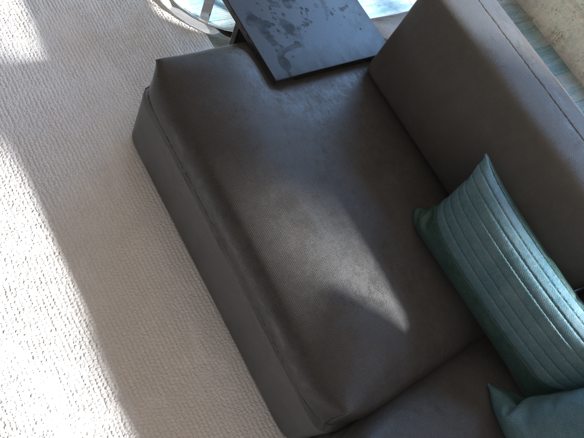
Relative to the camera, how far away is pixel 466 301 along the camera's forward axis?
1.19 meters

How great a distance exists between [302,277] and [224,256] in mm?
225

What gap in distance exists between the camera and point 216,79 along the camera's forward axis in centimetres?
127

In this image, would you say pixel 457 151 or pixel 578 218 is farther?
pixel 457 151

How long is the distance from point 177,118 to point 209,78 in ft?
0.42

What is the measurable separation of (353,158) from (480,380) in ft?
1.99

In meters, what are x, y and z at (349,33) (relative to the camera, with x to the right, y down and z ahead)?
(0.17, -0.54, 1.49)

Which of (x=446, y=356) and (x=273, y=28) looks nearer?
(x=446, y=356)

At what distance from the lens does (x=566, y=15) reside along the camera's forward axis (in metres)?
2.44

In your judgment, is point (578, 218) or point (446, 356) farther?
point (446, 356)

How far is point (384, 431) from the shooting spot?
1072 millimetres

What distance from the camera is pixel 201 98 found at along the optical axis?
49.3 inches

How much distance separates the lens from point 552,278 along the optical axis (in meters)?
1.09

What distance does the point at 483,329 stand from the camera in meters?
1.19

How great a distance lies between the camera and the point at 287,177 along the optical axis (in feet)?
3.98

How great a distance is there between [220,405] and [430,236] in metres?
0.68

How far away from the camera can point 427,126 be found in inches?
52.2

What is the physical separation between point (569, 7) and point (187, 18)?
1801mm

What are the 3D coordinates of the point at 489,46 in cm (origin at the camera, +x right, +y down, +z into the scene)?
(46, -40, 119)

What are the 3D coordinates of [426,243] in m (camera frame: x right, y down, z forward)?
(0.32, 0.06, 1.24)

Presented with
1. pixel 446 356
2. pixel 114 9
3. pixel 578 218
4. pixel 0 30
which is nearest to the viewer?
pixel 578 218

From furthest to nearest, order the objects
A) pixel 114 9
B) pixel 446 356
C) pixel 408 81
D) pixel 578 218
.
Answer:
pixel 114 9 > pixel 408 81 > pixel 446 356 > pixel 578 218

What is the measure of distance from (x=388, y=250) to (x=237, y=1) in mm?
783
